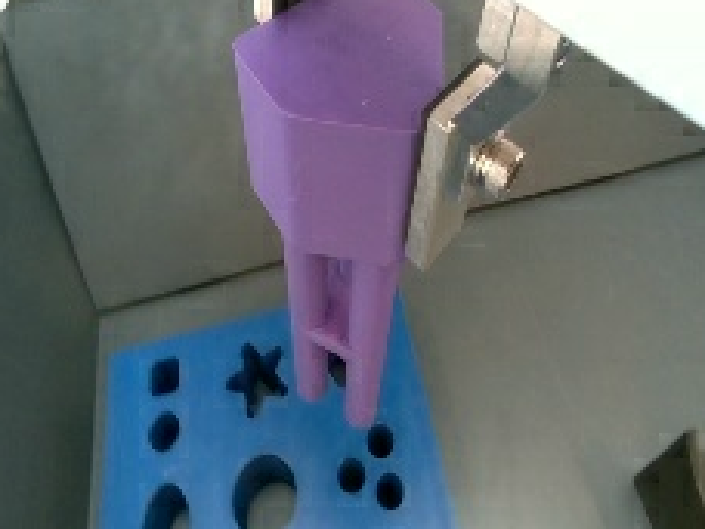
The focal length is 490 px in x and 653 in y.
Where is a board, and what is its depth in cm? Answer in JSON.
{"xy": [171, 471], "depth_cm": 33.4}
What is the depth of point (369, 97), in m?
0.132
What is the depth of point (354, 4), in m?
0.155
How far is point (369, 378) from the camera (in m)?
0.206
